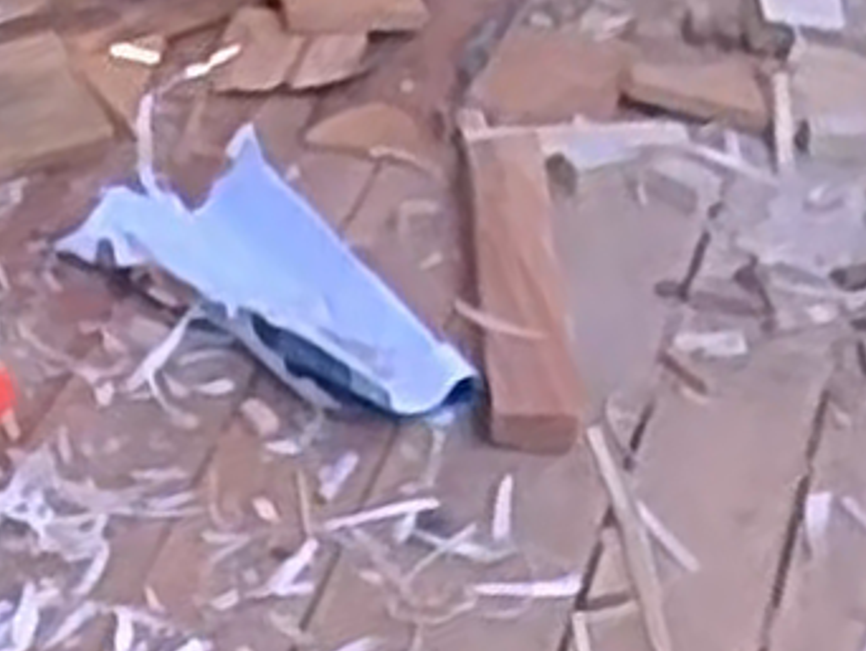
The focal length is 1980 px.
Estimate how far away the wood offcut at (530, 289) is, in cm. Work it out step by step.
Edge pixels: (494, 129), (540, 453)
True span ≈ 19.6 cm
Span in pixels = √((540 − 494)² + (453 − 129)²) = 327 px
Depth = focal length × true span / span in pixels = 1980 × 19.6 / 327 = 118.7 cm
